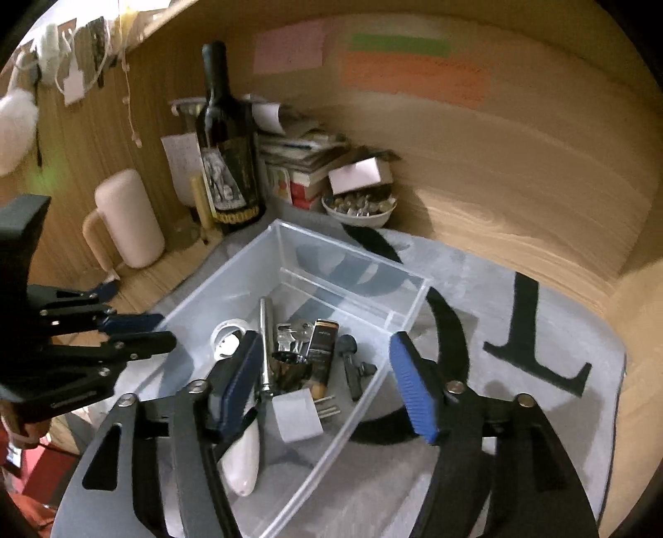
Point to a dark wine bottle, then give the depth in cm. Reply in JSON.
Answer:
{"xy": [228, 157], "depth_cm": 26.6}

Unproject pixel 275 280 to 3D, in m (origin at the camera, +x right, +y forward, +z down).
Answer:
(-0.057, 0.288, 0.006)

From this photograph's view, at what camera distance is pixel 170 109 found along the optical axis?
31.6cm

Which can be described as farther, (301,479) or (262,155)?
(262,155)

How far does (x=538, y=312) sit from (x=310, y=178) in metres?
0.355

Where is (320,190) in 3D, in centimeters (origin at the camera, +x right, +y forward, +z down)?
(-0.7, 35.9, -12.2)

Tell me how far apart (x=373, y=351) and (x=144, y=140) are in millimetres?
464

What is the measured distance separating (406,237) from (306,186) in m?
0.152

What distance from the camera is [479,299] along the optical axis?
0.268 m

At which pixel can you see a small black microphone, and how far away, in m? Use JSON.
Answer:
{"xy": [349, 366], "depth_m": 0.207}

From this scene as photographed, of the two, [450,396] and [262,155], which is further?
[262,155]

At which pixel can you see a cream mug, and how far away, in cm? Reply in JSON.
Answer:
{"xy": [127, 219], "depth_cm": 28.4}

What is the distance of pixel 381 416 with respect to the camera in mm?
188

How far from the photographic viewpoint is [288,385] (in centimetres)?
19.7

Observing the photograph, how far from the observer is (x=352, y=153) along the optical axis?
313mm

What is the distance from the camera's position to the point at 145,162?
1.068 ft

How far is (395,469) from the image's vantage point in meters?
0.153

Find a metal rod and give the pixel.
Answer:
(265, 339)

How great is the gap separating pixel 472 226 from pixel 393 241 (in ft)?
0.453

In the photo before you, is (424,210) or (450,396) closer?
(450,396)

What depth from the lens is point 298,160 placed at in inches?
11.96

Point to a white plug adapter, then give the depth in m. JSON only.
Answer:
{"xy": [296, 416], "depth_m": 0.157}

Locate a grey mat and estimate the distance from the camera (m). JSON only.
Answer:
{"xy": [518, 331], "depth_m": 0.231}
